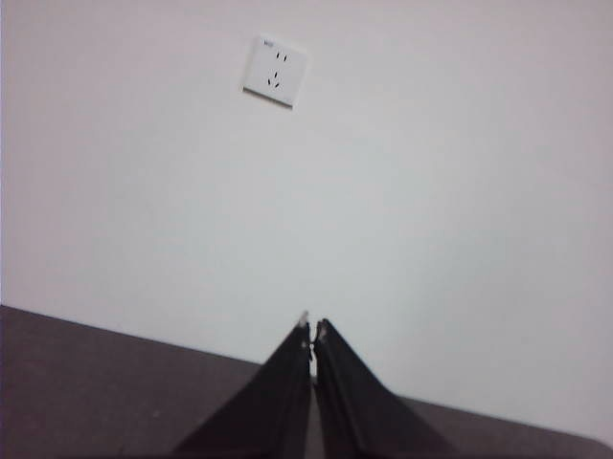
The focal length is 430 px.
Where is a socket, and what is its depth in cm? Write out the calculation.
Position in the image: (276, 70)
Opposite edges: (247, 62), (302, 80)
Span in pixels = √((302 - 247)² + (80 - 62)²) = 58 px
True span ≈ 9.1 cm
Depth = focal length × true span / span in pixels = 430 × 9.1 / 58 = 67.5 cm
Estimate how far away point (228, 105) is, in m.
0.704
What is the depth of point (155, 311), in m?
0.758
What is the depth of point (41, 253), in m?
0.702
